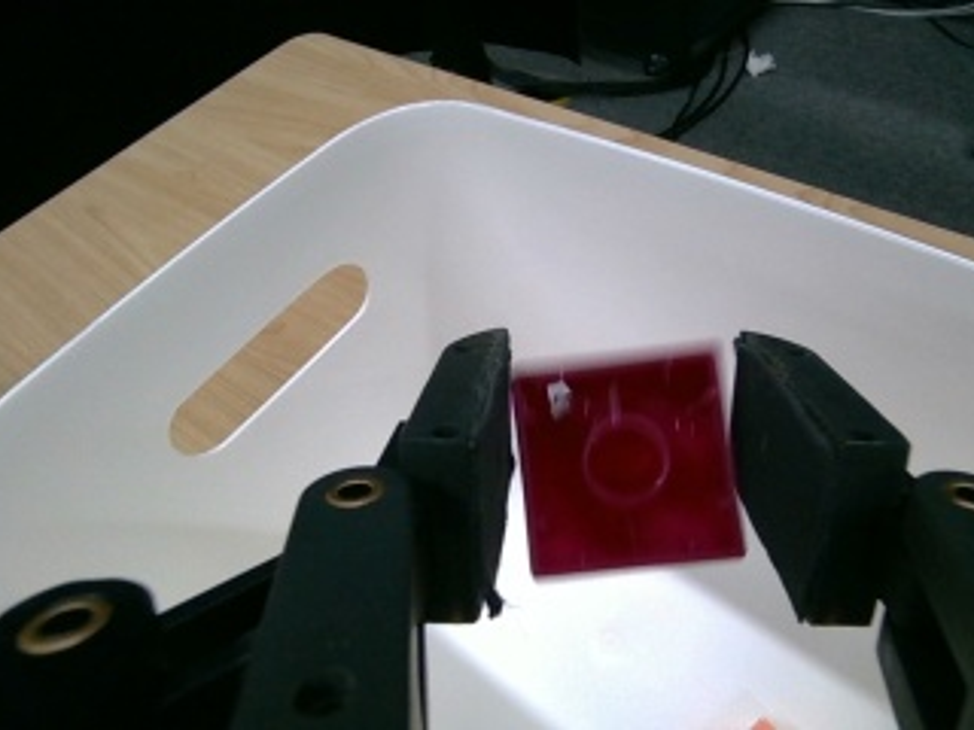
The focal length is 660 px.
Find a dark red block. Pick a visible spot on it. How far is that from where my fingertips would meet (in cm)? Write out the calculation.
Where the fingertips would meet: at (620, 403), depth ≈ 11.2 cm
Dark red block: at (625, 463), depth ≈ 9.7 cm
Ahead = object depth - fingertip depth = 9.7 - 11.2 = -1.5 cm
Right of the fingertips ≈ 0.0 cm
Down from the fingertips ≈ 0.8 cm
Distance = sqrt(ahead^2 + right^2 + down^2) = sqrt((-1.5)^2 + 0.0^2 + 0.8^2) = 1.7 cm
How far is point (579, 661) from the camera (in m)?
0.24
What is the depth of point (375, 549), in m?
0.06
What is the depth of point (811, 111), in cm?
145.0
